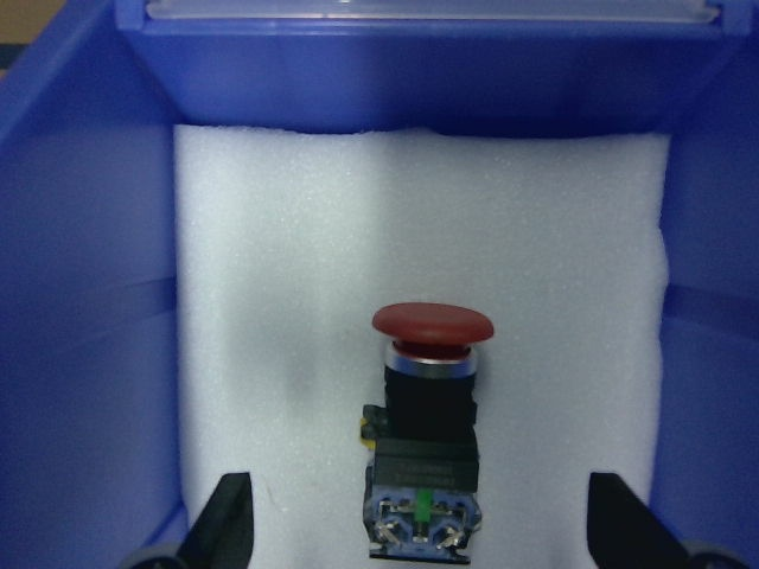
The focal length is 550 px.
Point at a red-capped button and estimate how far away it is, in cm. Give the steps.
Position in the image: (415, 323)
Edges: (372, 322), (492, 326)
Size in pixels = sqrt((492 - 372)**2 + (326 - 322)**2) = 120 px
Physical size ~ 3.7 cm
Distance from the camera = focal length * physical size / size in pixels = 550 * 3.7 / 120 = 17.0 cm
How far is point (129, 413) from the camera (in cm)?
16.6
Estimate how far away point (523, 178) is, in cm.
19.1
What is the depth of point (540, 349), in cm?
19.6
